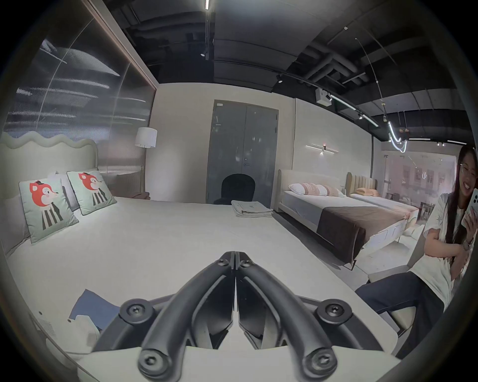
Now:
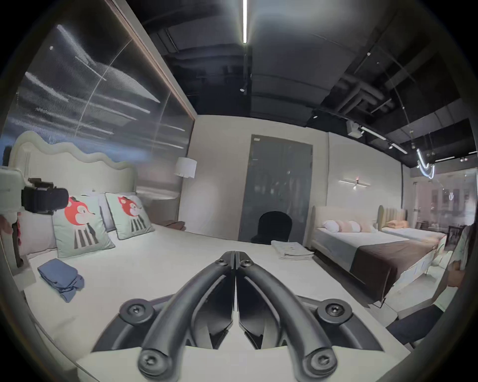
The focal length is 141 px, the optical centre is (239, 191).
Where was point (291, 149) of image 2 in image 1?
[256, 114]
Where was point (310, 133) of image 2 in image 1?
[276, 98]
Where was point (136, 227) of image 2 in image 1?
[98, 201]
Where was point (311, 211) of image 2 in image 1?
[277, 174]
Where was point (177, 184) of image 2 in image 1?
[140, 158]
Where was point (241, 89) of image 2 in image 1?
[202, 54]
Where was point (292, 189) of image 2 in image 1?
[257, 153]
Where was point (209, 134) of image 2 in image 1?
[171, 102]
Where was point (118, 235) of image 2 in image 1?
[81, 211]
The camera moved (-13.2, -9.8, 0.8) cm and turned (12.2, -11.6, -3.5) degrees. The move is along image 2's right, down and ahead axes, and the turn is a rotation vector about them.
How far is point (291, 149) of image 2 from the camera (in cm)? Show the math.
Same point in image 1: (256, 114)
Lens distortion: too large to triangulate
Depth ≈ 290.0 cm
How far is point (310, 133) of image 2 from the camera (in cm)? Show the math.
Same point in image 1: (276, 98)
Lens distortion: too large to triangulate
Depth ≈ 288.7 cm
